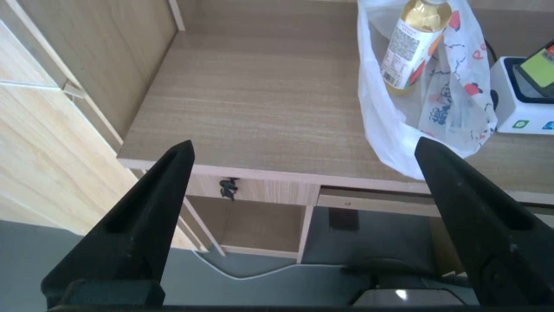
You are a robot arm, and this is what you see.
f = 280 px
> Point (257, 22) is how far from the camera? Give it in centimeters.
about 62.5 cm
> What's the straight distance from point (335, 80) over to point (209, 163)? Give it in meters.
about 0.277 m
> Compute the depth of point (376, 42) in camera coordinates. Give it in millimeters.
about 552 mm
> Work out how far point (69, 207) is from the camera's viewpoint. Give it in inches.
about 30.0 in
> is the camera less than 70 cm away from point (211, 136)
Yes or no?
yes
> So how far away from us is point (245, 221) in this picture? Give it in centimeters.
about 98.1 cm
